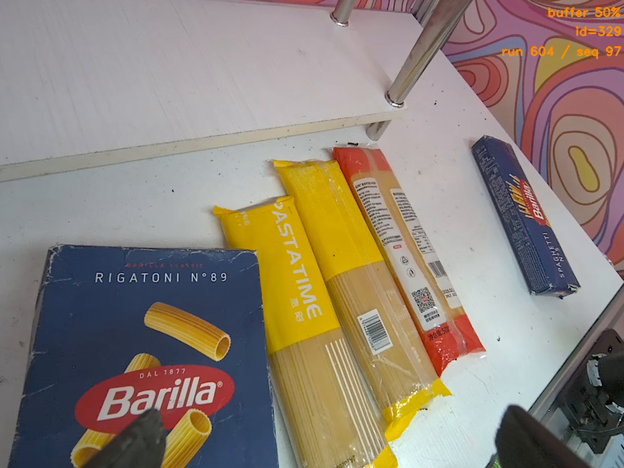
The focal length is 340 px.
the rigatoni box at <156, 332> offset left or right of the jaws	115 mm left.
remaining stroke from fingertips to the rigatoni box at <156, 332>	118 mm.
